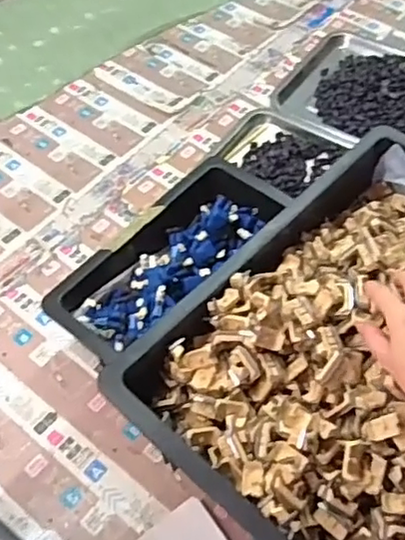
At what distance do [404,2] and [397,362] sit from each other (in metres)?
1.017

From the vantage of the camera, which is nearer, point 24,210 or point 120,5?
point 24,210

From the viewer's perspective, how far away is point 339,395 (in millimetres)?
532

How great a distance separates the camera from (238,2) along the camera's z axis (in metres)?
1.237

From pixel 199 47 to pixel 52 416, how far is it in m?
0.751

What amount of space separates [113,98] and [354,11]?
54.2 centimetres

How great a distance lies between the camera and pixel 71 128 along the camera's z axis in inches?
40.32

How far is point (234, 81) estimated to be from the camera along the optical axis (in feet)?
3.546

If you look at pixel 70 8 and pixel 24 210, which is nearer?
pixel 24 210

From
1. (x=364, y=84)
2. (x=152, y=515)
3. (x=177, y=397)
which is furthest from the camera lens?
(x=364, y=84)

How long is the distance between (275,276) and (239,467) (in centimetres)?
19.2

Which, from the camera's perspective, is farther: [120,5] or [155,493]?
[120,5]

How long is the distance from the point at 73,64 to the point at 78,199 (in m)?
0.342

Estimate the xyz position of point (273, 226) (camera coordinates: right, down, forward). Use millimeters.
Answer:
(77, -47, 645)

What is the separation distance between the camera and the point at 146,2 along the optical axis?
4.064ft

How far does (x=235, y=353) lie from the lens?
0.564 m

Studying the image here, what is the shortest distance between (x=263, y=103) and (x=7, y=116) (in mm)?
438

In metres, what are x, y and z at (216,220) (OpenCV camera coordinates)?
(0.019, -0.064, 0.772)

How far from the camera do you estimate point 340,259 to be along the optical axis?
0.611 m

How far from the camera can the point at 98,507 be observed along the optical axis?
65.8 centimetres

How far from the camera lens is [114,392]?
532 millimetres

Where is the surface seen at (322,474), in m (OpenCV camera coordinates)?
(0.100, 0.169, 0.496)

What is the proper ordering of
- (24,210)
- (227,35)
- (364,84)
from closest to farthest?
(24,210)
(364,84)
(227,35)
